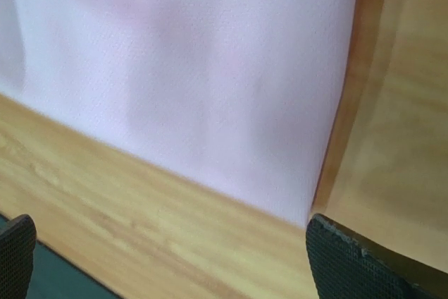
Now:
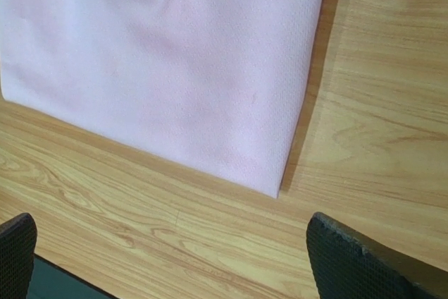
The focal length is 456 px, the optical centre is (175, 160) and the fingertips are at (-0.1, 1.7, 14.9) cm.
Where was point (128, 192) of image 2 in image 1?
[99, 176]
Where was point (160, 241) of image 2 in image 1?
[143, 237]
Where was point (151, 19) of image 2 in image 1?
out of view
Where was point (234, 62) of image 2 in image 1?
[224, 25]
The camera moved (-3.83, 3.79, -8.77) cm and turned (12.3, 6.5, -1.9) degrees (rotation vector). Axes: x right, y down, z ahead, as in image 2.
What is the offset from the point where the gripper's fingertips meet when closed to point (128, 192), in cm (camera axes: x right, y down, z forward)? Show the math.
In image 1: (99, 176)
Lens distortion: small
Without the rotation = (99, 176) rotated by (-12.3, -6.5, 1.9) degrees = (39, 275)
Shift in x = 39 - 128 = -89 px
Pixels from centre = 39 - 175 = -136 px
Depth = (focal length × move right - pixels from centre × move ahead) / shift = (456 × (-3.83) - (-136) × (-8.77)) / (-89) = (-1746.48 - 1192.72) / (-89) = -2939.2 / (-89) = 33.0 cm
Right of the camera = (x - centre x) × depth / focal length = (128 - 175) × 33.0 / 456 = -3.4 cm
Down from the camera = (y - centre y) × depth / focal length = (192 - 160) × 33.0 / 456 = 2.3 cm
Offset = (right, down, depth) - fingertips = (-3.4, 2.3, 33.0) - (-0.1, 1.7, 14.9) = (-3.3, 0.6, 18.1) cm
If I closed now, would that point be between the fingertips? no
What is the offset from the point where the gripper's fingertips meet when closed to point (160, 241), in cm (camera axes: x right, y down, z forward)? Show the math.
In image 1: (143, 237)
Lens distortion: small
Without the rotation = (143, 237) rotated by (-12.3, -6.5, 1.9) degrees = (82, 343)
Shift in y = 343 - 241 = 102 px
Pixels from centre = 343 - 160 = 183 px
Depth = (focal length × move down - pixels from centre × move ahead) / shift = (456 × 3.79 - 183 × (-8.77)) / 102 = (1728.24 - (-1604.91)) / 102 = 3333.15 / 102 = 32.7 cm
Right of the camera = (x - centre x) × depth / focal length = (160 - 175) × 32.7 / 456 = -1.1 cm
Down from the camera = (y - centre y) × depth / focal length = (241 - 160) × 32.7 / 456 = 5.8 cm
Offset = (right, down, depth) - fingertips = (-1.1, 5.8, 32.7) - (-0.1, 1.7, 14.9) = (-1.0, 4.1, 17.8) cm
If I closed now, would that point be between the fingertips? no
